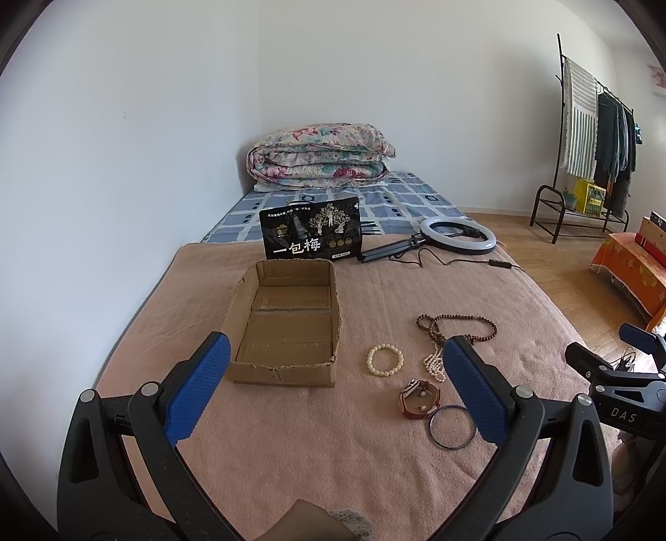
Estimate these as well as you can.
Looking through the camera, the pink blanket at (375, 291) is about 52 centimeters away.
In the depth comparison of the black snack bag at (312, 229) and the spot at (335, 318), the closer one is the spot at (335, 318).
The real-world distance between the open cardboard box at (287, 325) and the black snack bag at (312, 229) is approximately 24 centimeters.
